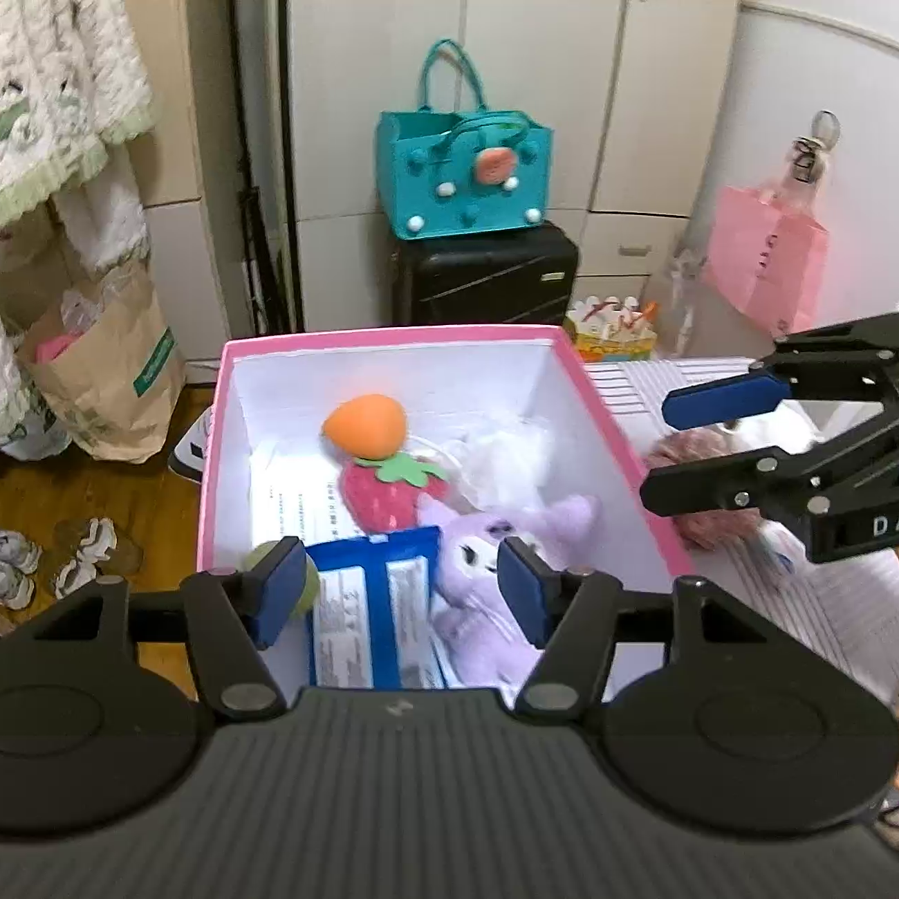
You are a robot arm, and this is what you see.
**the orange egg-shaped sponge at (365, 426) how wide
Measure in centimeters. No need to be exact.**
Around 5 centimeters.

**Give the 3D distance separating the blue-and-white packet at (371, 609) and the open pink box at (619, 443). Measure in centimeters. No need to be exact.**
Around 16 centimeters.

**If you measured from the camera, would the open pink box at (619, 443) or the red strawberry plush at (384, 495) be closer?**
The open pink box.

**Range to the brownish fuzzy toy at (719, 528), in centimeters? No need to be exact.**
Around 30 centimeters.

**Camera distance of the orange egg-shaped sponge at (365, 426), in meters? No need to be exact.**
Around 0.31 meters.

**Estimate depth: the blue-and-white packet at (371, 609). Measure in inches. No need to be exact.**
Around 11 inches.

